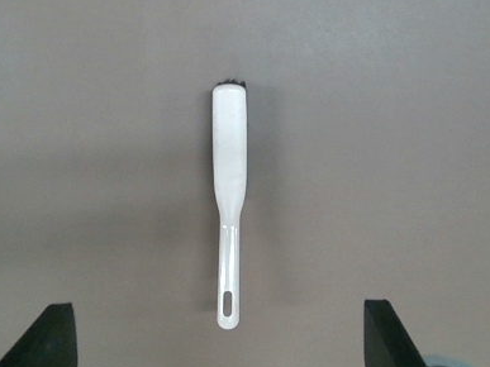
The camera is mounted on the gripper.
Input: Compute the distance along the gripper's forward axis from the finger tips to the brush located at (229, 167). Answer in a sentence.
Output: The brush located at (229, 167) lies ahead of the gripper tips, along the gripper axis, by 0.398m.
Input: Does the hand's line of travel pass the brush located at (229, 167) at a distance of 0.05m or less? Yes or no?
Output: Yes.
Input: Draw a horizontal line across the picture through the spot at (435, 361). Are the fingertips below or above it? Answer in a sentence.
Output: In the picture, the fingertips are above the spot at (435, 361).
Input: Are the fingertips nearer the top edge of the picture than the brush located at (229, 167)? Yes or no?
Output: No.
